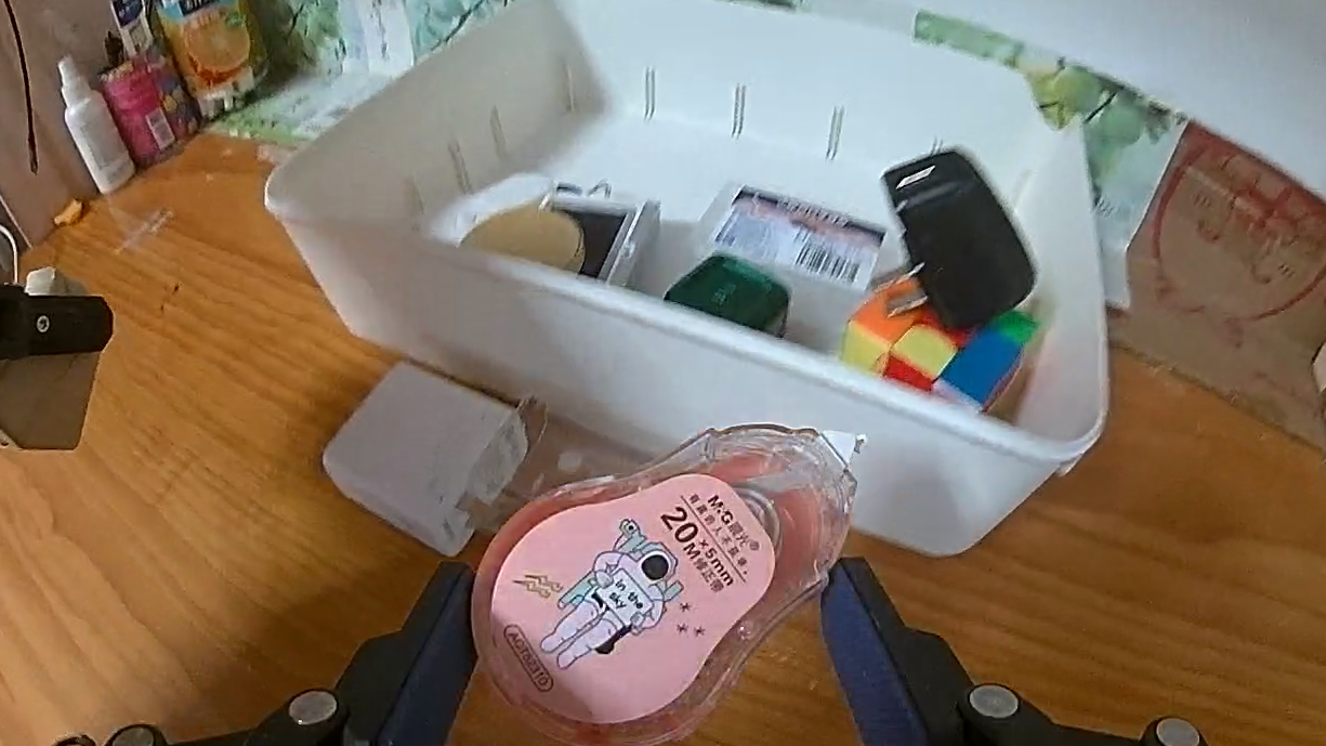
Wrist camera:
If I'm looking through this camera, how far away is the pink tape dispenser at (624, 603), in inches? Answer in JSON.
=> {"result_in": 4.1}
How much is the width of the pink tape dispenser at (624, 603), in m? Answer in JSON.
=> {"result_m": 0.042}
